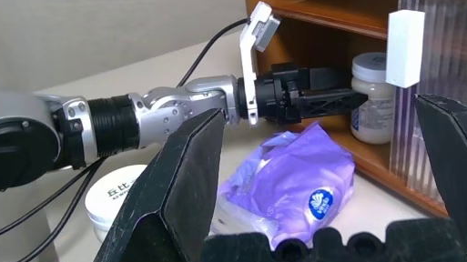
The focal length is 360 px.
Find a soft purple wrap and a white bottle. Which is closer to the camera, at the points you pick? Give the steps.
Soft purple wrap: at (294, 182), depth ≈ 29.6 cm
White bottle: at (371, 122), depth ≈ 37.7 cm
Comparison: 29.6 < 37.7
Answer: soft purple wrap
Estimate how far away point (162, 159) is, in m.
0.079
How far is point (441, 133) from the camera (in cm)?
9.0
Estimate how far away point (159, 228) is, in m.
0.067
